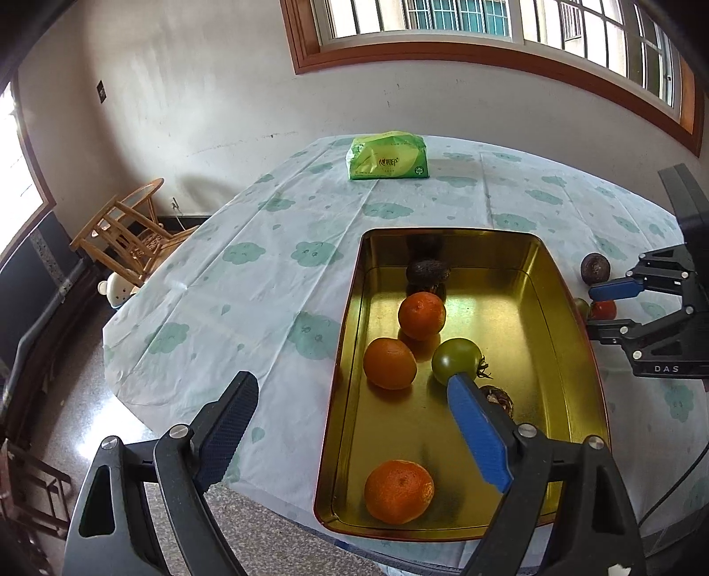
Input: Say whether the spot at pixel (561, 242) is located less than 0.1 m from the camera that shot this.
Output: No
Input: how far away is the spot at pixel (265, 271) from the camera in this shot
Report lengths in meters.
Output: Roughly 0.306 m
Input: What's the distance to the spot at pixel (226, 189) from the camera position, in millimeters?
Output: Roughly 1332 mm
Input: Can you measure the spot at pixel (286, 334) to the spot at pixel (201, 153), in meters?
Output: Roughly 1.486 m
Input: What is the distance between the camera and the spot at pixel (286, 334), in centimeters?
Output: Roughly 24.1 cm
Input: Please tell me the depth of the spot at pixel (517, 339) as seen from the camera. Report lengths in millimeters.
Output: Roughly 203 mm
